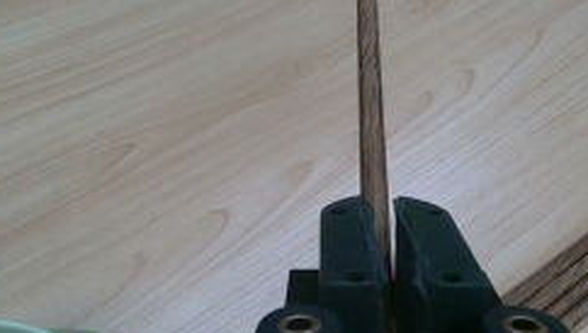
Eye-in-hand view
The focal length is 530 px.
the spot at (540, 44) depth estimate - 32.3 cm
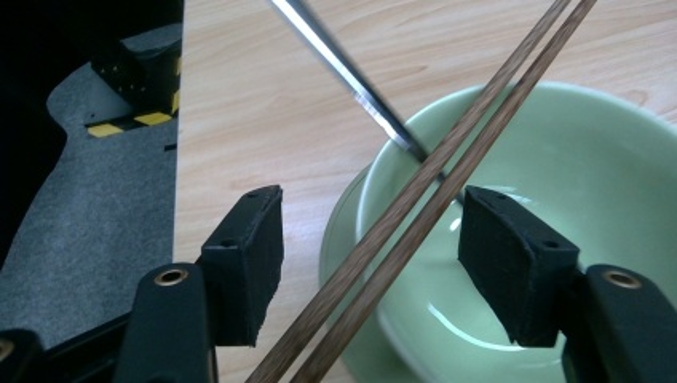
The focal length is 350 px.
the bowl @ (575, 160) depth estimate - 14.8 cm
